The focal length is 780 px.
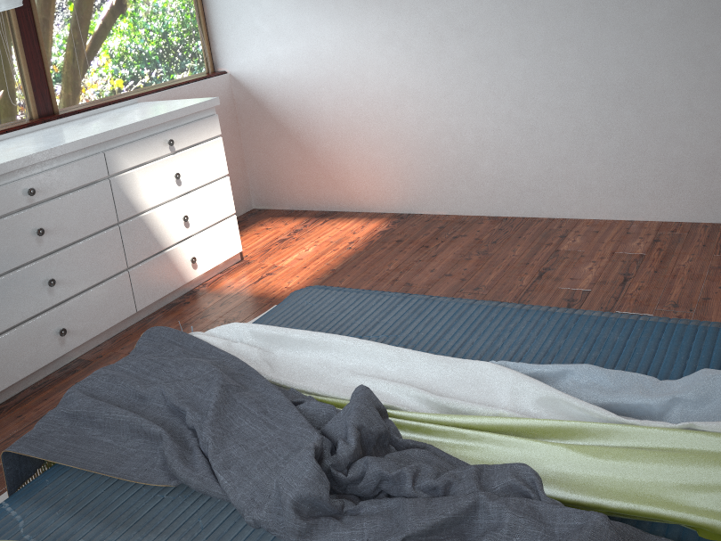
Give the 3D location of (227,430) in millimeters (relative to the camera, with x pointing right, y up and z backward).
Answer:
(-290, -339, -1798)

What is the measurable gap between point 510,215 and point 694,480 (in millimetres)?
2768

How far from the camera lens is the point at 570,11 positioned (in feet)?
11.8

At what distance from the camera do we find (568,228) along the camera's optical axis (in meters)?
3.90

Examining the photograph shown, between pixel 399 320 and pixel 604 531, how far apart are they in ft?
3.95

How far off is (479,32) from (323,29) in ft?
3.17

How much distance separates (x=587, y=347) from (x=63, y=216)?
6.95ft

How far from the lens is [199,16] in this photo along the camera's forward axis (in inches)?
185

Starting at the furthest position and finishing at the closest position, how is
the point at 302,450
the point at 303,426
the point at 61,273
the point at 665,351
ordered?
the point at 61,273 → the point at 665,351 → the point at 303,426 → the point at 302,450

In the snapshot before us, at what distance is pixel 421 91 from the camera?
4172 mm

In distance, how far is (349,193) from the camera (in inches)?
185

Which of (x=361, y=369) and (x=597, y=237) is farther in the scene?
(x=597, y=237)

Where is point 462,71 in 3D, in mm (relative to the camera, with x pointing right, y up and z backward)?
(543, 1039, -4008)

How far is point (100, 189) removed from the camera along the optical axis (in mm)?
3319

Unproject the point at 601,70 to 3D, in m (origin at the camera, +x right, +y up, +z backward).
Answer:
(1.17, 0.95, -3.65)

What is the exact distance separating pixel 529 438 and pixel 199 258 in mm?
2494

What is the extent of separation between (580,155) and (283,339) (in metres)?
2.19

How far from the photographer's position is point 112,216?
134 inches

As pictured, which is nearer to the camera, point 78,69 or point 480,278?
point 480,278

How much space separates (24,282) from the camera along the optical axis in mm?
3067

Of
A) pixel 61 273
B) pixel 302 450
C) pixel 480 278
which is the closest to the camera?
pixel 302 450

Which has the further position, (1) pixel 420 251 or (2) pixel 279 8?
(2) pixel 279 8

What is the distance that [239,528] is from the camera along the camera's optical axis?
1723 mm
